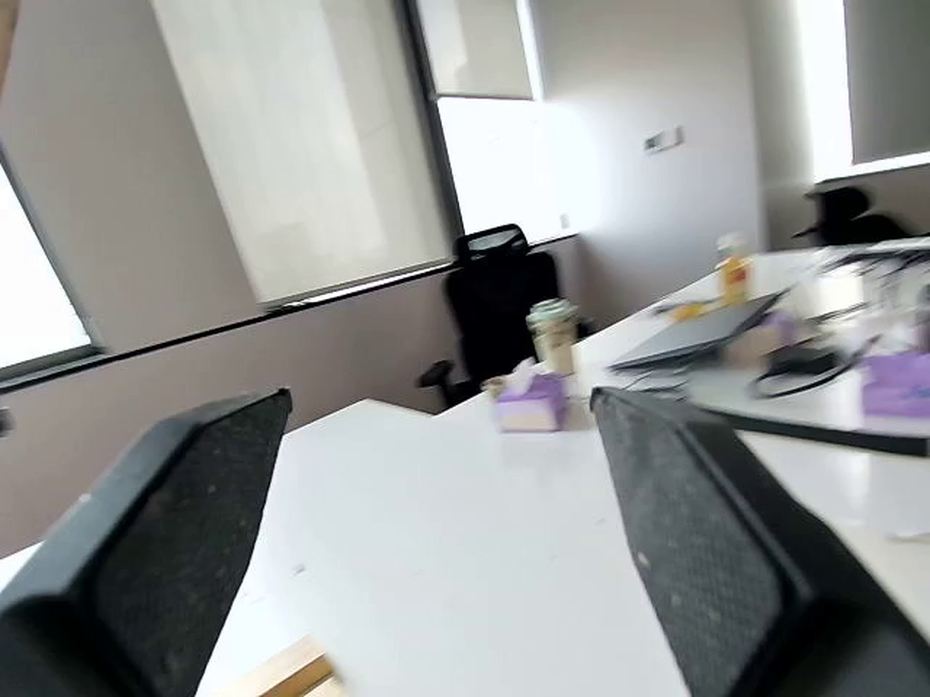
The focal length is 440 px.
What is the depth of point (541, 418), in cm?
68.8
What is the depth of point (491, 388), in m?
0.832
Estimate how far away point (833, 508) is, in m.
0.418
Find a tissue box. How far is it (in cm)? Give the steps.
Pixel: (538, 410)
Opposite edges: (496, 402), (567, 402)
Size in the image = 567 - 496 = 71 px
Actual size ≈ 11.4 cm
Distance = focal length × actual size / size in the image = 440 × 11.4 / 71 = 70.6 cm
